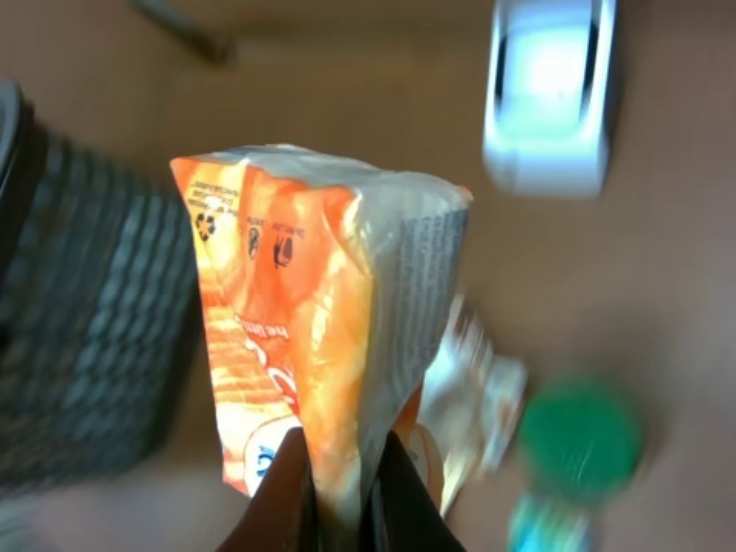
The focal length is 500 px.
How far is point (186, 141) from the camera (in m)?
0.79
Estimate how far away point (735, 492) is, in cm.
30.3
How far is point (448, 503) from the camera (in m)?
0.40
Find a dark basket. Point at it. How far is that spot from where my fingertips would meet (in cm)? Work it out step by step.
Where the fingertips would meet: at (356, 456), depth ~ 9.5 cm
Dark basket: at (43, 250), depth ~ 46.0 cm
Forward = object depth - fingertip depth = 46.0 - 9.5 = 36.5 cm
Right of the fingertips ~ -29.2 cm
Down from the fingertips ~ -5.7 cm
Total distance = sqrt(forward**2 + right**2 + down**2) = sqrt(36.5**2 + (-29.2)**2 + (-5.7)**2) = 47.1 cm
